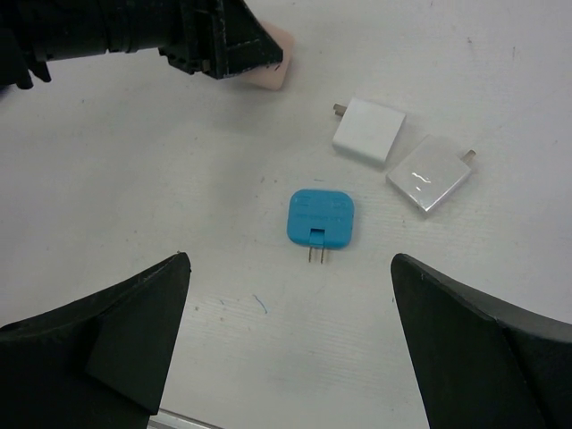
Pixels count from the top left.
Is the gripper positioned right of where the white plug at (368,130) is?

no

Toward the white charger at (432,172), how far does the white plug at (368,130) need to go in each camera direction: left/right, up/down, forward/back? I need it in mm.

right by 54 mm, down by 42 mm, back by 17 mm

